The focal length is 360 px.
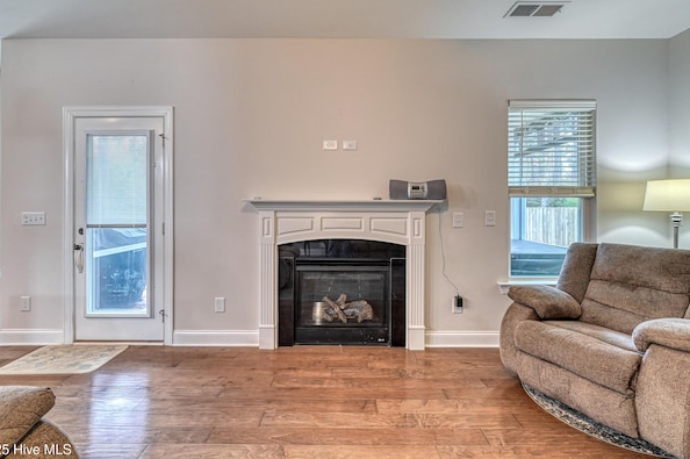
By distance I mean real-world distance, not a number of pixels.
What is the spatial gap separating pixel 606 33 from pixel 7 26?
4.96 meters

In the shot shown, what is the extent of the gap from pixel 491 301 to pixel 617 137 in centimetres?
182

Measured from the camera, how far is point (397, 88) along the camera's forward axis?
3.18 meters

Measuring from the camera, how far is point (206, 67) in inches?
123

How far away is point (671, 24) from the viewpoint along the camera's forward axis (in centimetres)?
294

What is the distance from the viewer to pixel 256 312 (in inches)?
126

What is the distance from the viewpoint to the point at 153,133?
3133 mm

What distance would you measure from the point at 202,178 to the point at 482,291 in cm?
269

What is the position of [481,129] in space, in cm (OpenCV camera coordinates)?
(121, -89, 320)

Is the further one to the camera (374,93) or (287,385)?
(374,93)

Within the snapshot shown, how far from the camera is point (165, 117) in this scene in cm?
313

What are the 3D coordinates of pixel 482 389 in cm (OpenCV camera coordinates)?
(91, 106, 241)

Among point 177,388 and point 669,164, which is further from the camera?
point 669,164

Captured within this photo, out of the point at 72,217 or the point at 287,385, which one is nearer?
the point at 287,385

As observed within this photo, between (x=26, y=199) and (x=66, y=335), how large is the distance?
4.12 ft

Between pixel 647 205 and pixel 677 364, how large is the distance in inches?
65.5

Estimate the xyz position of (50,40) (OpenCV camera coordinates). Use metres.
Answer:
(-2.59, -1.67, 3.09)

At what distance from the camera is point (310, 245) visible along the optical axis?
3.16 m

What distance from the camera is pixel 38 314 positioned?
3.16 meters

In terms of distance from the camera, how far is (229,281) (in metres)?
3.20

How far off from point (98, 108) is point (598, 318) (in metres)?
4.28
